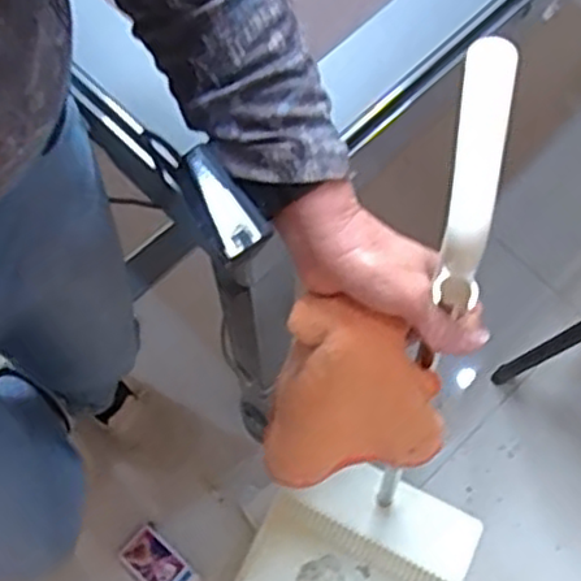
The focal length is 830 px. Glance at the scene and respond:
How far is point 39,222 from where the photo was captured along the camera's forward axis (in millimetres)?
624

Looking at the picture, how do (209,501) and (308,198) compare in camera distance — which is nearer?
(308,198)

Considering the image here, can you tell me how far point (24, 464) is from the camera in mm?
726

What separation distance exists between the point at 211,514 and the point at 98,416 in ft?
0.756

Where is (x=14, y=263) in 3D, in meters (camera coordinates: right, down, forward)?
(-0.204, -0.020, 0.617)

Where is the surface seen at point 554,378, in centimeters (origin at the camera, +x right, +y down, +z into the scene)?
(43.6, 14.6, 136.7)

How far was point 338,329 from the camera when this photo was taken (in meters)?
0.532

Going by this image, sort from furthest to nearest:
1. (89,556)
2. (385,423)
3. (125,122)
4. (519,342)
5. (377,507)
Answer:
1. (519,342)
2. (89,556)
3. (377,507)
4. (125,122)
5. (385,423)

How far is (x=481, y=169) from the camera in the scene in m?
0.447

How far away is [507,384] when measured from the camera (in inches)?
54.04

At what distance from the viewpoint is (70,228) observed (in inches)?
26.08

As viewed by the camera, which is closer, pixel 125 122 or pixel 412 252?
pixel 412 252

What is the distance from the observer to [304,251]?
1.641ft

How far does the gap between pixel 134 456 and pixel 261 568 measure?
0.305 metres

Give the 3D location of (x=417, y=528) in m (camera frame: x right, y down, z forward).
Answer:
(0.160, 0.298, 1.050)

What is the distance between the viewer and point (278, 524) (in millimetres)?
1100

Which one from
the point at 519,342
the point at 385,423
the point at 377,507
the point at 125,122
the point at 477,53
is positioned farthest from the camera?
the point at 519,342

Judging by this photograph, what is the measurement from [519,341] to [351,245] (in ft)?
3.435

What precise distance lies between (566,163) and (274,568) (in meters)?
1.121

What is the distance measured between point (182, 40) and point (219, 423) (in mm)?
940

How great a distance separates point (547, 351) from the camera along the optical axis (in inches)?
49.01

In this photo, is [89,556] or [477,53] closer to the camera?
[477,53]

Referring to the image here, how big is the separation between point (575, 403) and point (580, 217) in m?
0.573
